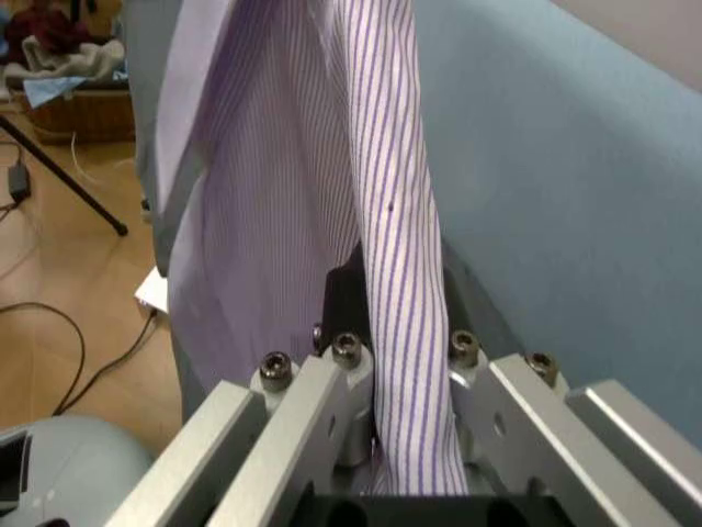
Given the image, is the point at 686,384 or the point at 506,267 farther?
the point at 506,267

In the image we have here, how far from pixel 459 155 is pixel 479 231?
130 millimetres

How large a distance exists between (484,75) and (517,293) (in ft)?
1.065

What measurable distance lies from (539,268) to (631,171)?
0.636ft

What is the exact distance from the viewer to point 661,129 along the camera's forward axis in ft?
1.545

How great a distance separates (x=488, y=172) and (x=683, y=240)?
319 mm

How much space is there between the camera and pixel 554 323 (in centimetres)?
64.3

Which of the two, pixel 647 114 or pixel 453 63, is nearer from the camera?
pixel 647 114

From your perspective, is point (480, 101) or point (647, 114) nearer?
point (647, 114)

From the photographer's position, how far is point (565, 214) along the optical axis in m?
0.593

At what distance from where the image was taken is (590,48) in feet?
1.771

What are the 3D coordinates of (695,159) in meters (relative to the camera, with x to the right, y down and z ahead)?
(0.444, -0.101, 0.449)

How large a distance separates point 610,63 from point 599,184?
133 millimetres

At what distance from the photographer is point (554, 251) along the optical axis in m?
0.621

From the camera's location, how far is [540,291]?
66.1cm

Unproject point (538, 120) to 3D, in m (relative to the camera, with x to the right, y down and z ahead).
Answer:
(0.323, -0.185, 0.600)

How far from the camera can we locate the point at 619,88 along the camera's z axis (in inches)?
19.83

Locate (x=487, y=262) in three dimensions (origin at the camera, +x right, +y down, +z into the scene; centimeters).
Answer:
(29.9, -0.4, 75.9)

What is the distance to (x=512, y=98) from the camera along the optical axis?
2.070 ft

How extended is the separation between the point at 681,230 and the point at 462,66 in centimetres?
41.8

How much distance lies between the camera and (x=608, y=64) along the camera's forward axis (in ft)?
1.706
